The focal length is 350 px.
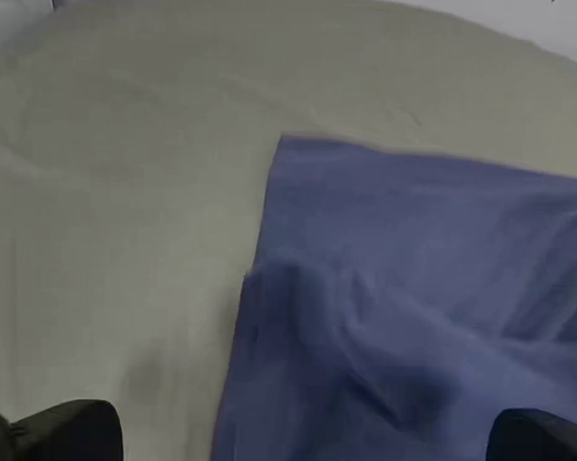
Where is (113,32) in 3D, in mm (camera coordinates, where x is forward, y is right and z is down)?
(516, -316, -357)

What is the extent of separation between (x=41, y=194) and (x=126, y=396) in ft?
0.631

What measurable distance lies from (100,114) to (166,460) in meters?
0.328

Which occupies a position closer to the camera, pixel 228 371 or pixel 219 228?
pixel 228 371

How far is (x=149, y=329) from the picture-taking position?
0.602 feet

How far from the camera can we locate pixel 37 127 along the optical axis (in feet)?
1.024

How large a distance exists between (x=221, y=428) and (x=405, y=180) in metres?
0.216

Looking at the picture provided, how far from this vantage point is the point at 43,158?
277 millimetres

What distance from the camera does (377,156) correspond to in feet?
0.920

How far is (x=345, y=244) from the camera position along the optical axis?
0.220 meters

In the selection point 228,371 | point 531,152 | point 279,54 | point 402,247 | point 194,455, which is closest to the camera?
point 194,455

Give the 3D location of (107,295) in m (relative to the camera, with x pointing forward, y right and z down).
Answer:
(0.196, -0.113, 0.039)

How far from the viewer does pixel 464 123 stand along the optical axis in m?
0.347

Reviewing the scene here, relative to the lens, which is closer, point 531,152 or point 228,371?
point 228,371

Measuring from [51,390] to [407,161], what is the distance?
0.304m

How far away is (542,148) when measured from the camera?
1.105ft

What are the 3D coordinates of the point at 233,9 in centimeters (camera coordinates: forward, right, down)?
(60.9, -11.4, -44.5)

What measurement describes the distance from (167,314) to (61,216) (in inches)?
5.07

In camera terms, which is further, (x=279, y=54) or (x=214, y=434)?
(x=279, y=54)

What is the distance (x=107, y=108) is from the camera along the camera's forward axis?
33.2 centimetres

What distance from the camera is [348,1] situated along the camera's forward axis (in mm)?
761

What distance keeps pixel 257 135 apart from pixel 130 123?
13.0cm

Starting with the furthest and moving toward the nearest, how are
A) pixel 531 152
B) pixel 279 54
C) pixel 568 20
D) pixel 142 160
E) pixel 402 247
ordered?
pixel 568 20 > pixel 279 54 > pixel 531 152 > pixel 142 160 > pixel 402 247
